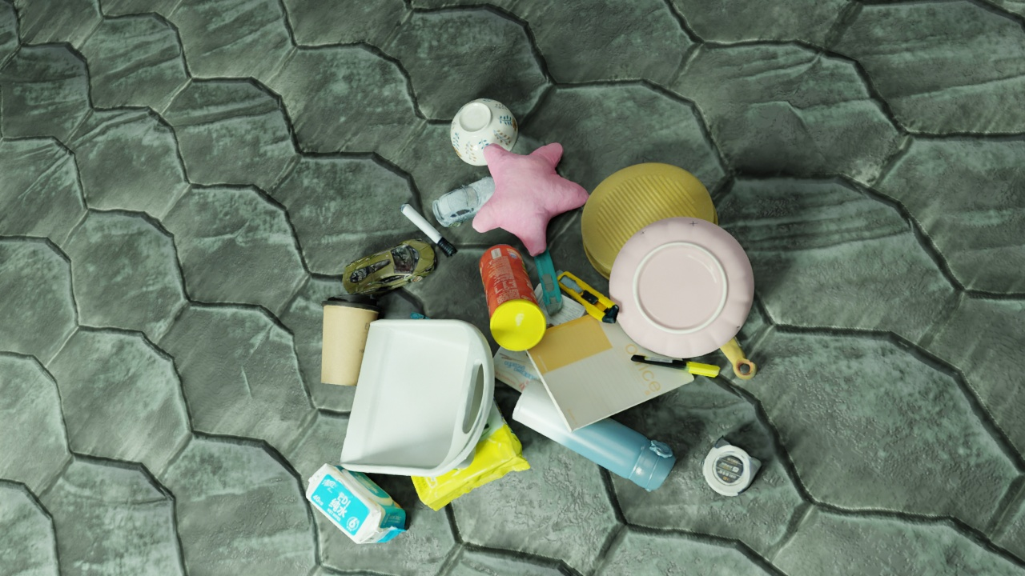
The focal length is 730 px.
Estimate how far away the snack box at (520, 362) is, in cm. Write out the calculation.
Edge pixels: (564, 295), (508, 385)
True size parallel to the image plane ≈ 15.7 cm
Size in pixels = √((564 − 508)² + (385 − 295)²) = 106 px
Distance = focal length × true size ÷ size in pixels = 730 × 15.7 ÷ 106 = 108.1 cm
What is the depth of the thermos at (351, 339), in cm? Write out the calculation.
Edge pixels: (351, 294), (349, 386)
True size parallel to the image plane ≈ 14.3 cm
Size in pixels = √((351 − 349)² + (386 − 294)²) = 92 px
Distance = focal length × true size ÷ size in pixels = 730 × 14.3 ÷ 92 = 113.5 cm
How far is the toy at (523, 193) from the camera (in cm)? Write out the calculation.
Edge pixels: (473, 227), (561, 145)
True size parallel to the image plane ≈ 18.5 cm
Size in pixels = √((561 − 473)² + (227 − 145)²) = 120 px
Distance = focal length × true size ÷ size in pixels = 730 × 18.5 ÷ 120 = 112.5 cm
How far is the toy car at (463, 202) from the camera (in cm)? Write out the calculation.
Edge pixels: (434, 216), (494, 190)
True size parallel to the image plane ≈ 10.6 cm
Size in pixels = √((494 − 434)² + (216 − 190)²) = 65 px
Distance = focal length × true size ÷ size in pixels = 730 × 10.6 ÷ 65 = 119.0 cm
